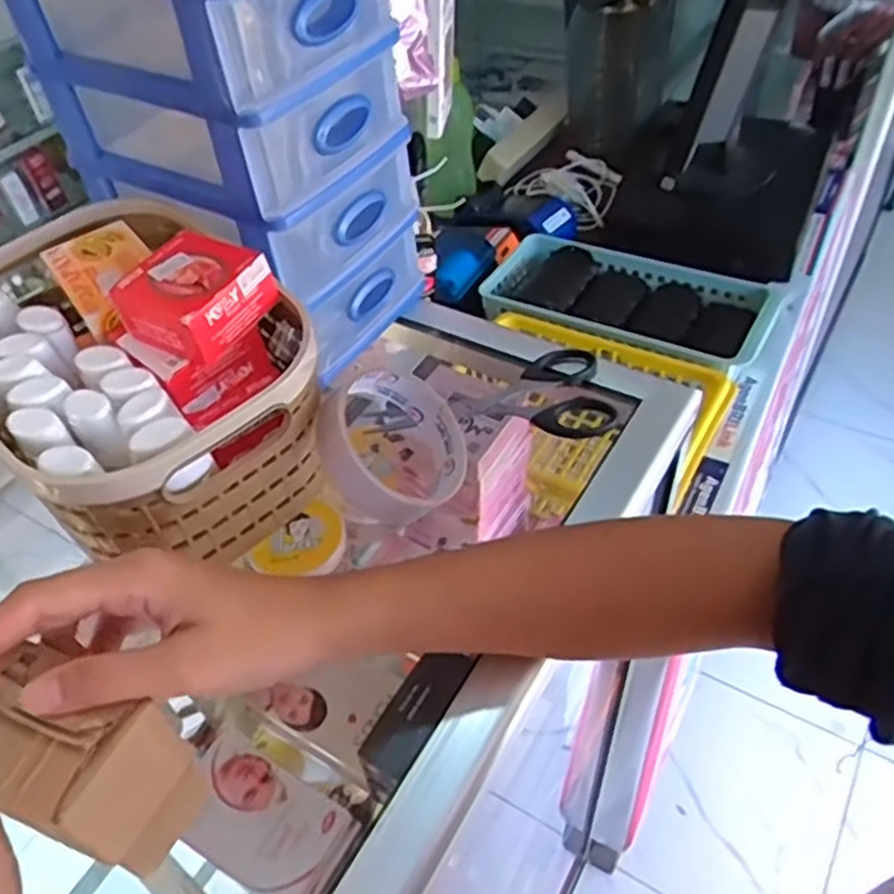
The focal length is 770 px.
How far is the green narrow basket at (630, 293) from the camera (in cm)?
83.8
